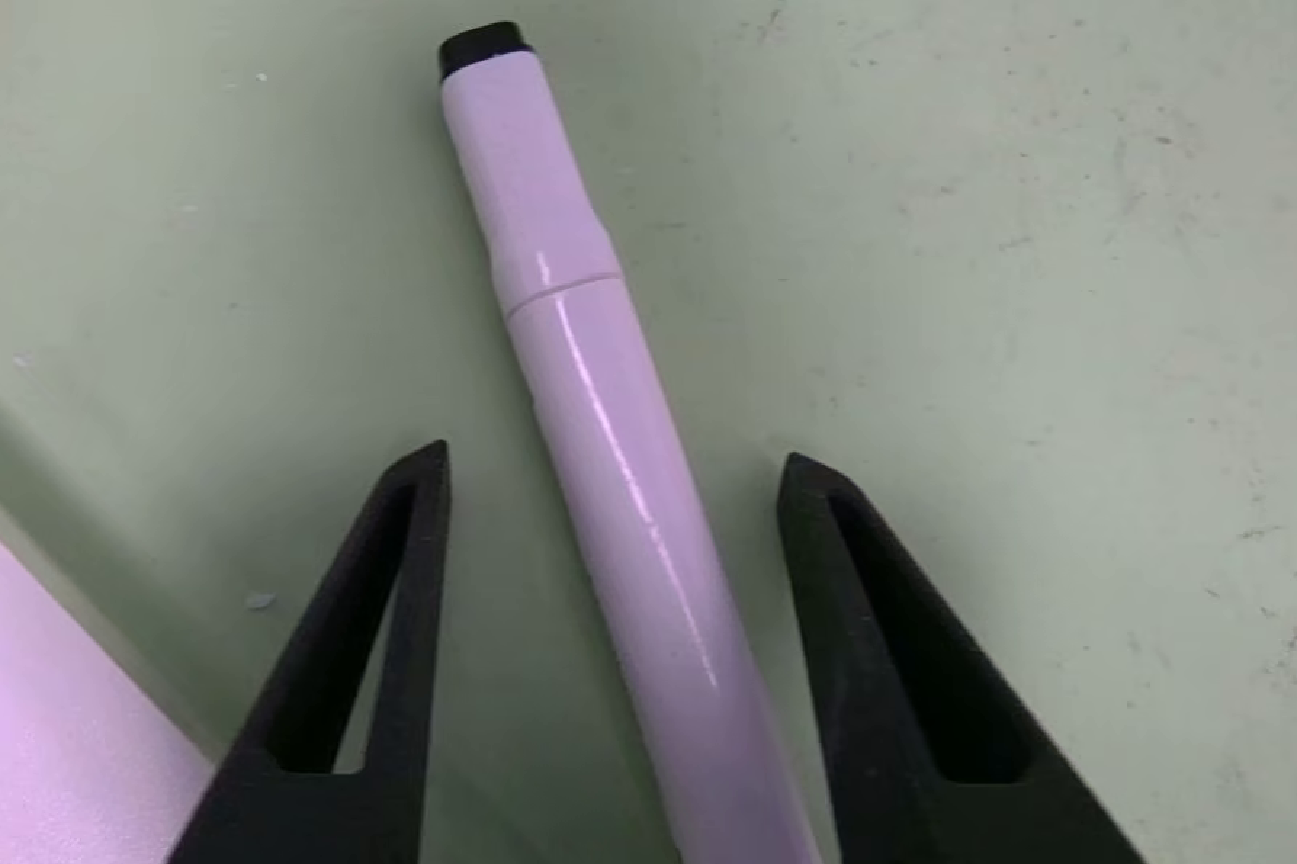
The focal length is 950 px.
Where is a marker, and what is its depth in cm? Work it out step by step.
Pixel: (603, 416)
Edges: (583, 557), (705, 517)
Apparent span = √((705 - 583)² + (557 - 517)²) = 128 px
Physical span ≈ 1.5 cm
Distance = focal length · physical span / apparent span = 950 · 1.5 / 128 = 11.1 cm
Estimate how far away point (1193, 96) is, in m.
0.12
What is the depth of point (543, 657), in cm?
11.9
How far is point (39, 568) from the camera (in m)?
0.12
